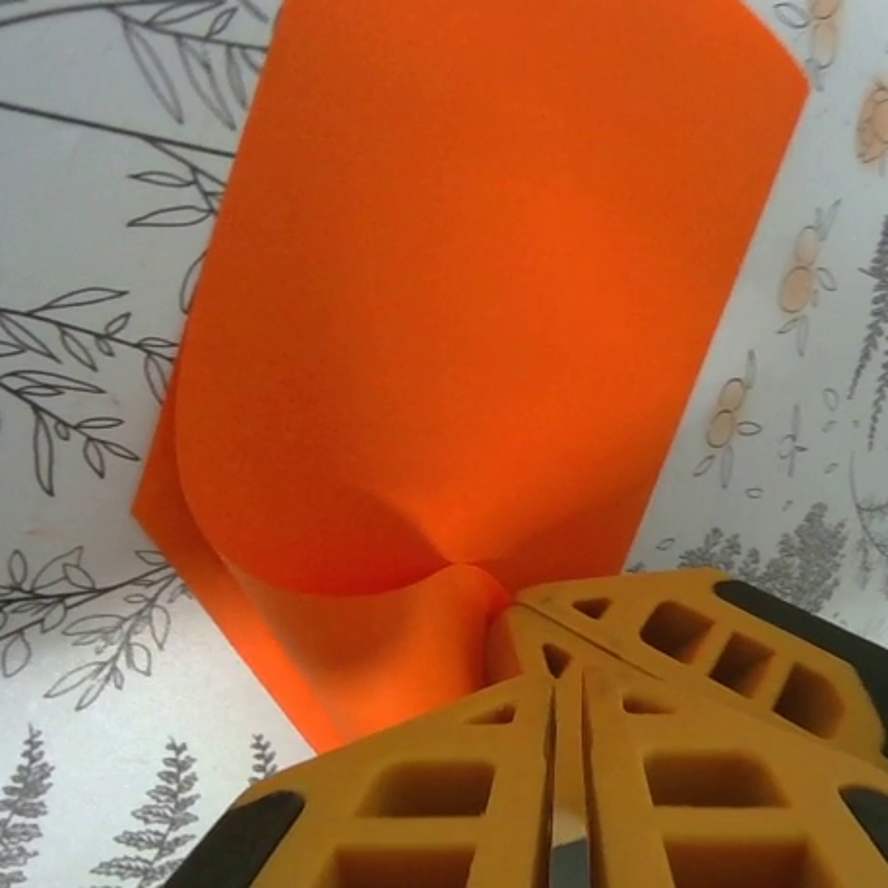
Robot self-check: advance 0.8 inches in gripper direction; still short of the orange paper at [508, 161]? Yes
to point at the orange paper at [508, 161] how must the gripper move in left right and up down Left: 0.4 inches; up: 2.3 inches
